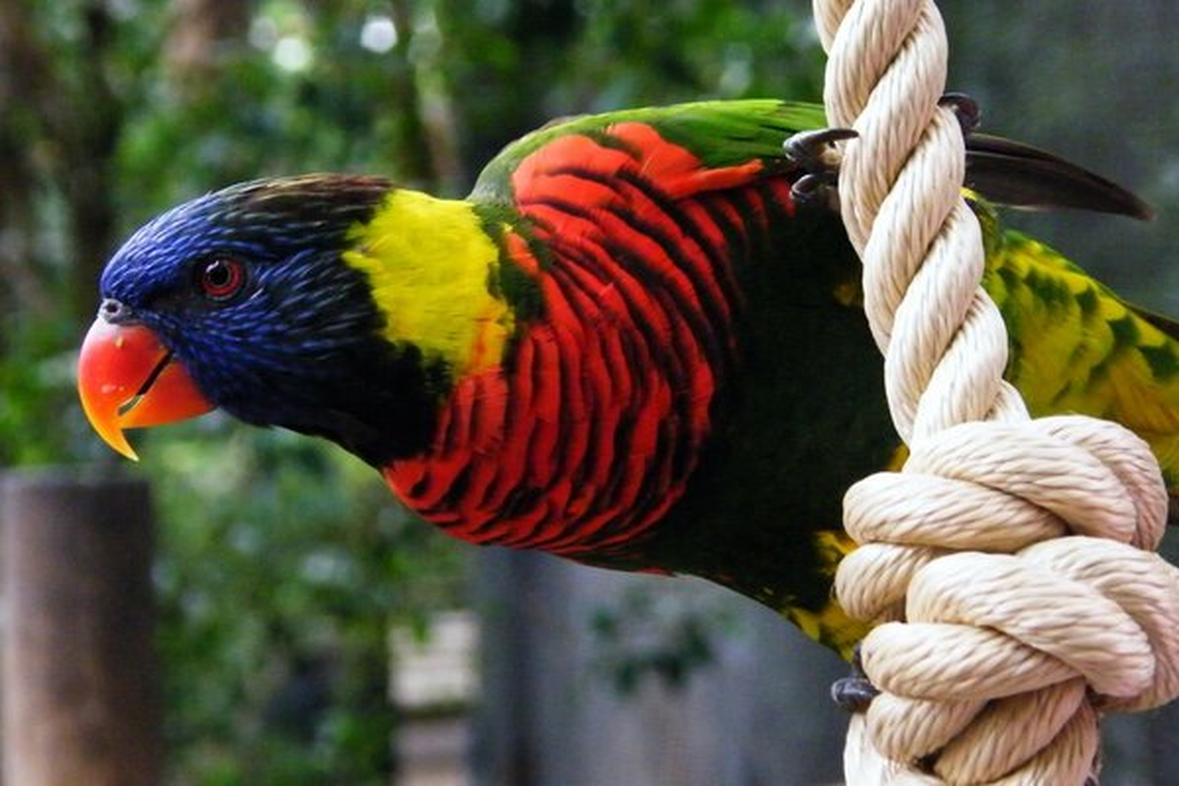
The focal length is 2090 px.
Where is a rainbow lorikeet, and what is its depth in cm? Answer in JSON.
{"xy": [600, 336], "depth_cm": 33.2}
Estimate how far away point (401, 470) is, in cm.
33.9
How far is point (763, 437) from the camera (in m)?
0.349
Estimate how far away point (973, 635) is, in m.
0.206
